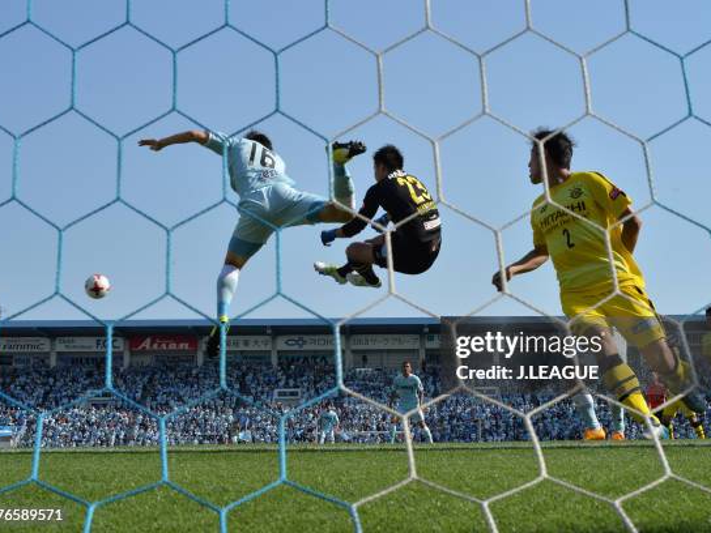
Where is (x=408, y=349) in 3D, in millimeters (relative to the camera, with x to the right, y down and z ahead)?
(1937, 3034, 26860)

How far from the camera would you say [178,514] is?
7.43 ft

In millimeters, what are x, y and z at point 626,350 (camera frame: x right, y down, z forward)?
(1452, 451, 3912)

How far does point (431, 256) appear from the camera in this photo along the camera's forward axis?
4.25 metres

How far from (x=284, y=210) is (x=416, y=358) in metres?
24.0

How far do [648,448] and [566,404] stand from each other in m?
11.0

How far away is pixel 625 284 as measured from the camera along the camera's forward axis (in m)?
3.38

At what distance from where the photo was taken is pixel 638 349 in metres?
3.44

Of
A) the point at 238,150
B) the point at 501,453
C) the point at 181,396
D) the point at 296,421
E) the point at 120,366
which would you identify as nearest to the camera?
the point at 238,150

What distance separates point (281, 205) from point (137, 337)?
85.6ft

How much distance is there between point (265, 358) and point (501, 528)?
2576 cm

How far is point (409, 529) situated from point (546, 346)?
2.72 meters

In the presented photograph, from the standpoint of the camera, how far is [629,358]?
459cm

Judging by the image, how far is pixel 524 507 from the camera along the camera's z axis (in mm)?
2181

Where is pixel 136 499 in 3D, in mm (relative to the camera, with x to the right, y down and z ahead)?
(-767, 818, 2592)

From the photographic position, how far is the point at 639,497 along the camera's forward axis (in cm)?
234

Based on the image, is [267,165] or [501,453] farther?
[501,453]

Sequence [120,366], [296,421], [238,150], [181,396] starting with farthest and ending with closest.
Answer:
[120,366], [181,396], [296,421], [238,150]

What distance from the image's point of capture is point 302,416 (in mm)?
16805

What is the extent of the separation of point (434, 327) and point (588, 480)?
23290 mm

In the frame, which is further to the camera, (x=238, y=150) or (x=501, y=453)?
(x=501, y=453)

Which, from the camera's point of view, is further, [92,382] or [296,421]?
[92,382]

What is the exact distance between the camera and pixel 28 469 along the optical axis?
4261 millimetres
